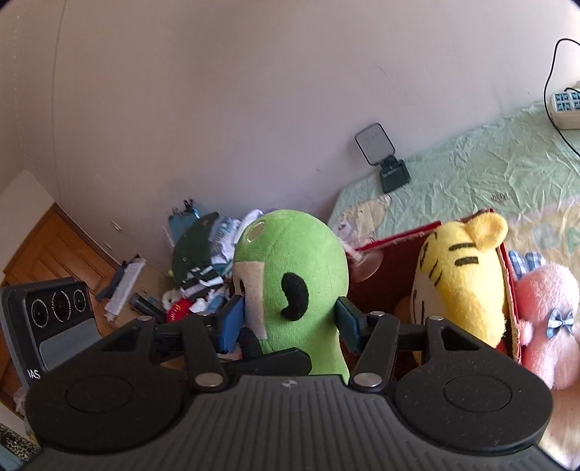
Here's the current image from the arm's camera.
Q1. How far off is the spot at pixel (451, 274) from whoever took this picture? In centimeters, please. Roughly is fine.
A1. 15 centimeters.

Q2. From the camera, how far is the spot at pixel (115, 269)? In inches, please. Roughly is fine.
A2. 86 inches.

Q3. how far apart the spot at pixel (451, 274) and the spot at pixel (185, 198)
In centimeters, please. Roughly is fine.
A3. 104 centimeters.

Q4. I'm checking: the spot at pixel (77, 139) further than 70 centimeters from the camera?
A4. Yes.

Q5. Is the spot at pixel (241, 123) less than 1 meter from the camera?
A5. Yes.

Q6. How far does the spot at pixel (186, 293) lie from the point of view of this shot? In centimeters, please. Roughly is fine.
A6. 84 centimeters.

